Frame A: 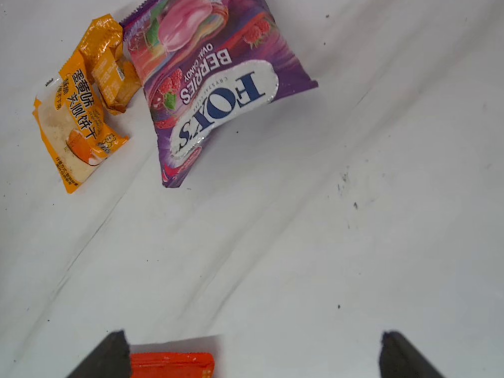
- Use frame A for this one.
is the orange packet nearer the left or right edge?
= left
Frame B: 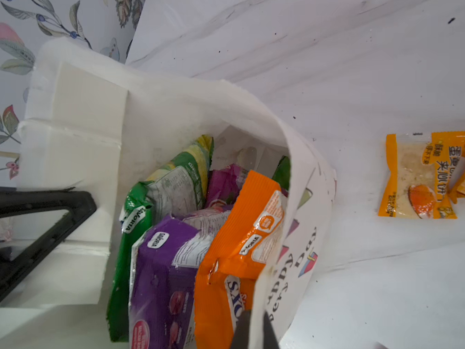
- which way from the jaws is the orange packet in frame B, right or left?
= right
